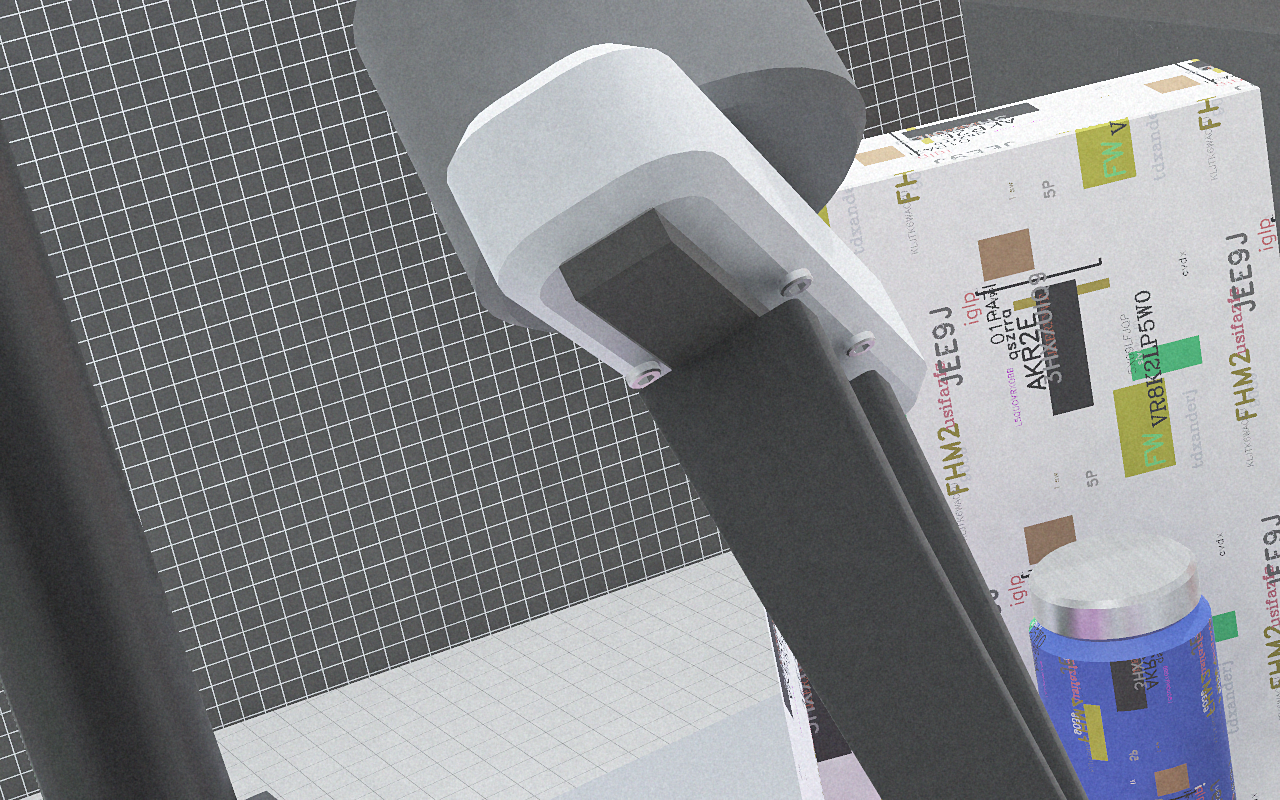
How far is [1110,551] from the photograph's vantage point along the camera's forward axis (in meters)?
0.847

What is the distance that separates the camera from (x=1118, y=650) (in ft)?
2.681

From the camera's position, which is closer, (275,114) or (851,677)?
(851,677)

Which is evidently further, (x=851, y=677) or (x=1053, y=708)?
(x=1053, y=708)

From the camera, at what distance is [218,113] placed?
9.612 ft

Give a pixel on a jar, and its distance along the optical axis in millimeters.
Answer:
(1131, 668), 816 millimeters

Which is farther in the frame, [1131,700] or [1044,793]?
[1131,700]

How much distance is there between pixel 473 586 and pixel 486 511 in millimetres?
100

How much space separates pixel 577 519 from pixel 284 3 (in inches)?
30.11

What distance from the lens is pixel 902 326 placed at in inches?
15.99

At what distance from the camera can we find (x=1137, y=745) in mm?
826

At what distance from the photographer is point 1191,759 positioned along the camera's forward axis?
83.1 cm

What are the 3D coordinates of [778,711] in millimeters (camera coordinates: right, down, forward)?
(62, 139, 1122)

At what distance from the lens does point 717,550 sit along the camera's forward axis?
3.317 m

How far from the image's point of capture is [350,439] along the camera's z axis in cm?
309.0

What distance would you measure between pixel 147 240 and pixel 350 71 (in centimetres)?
31.2

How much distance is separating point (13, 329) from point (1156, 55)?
5.254 feet

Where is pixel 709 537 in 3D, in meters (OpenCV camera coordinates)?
(0.092, 0.181, 3.308)
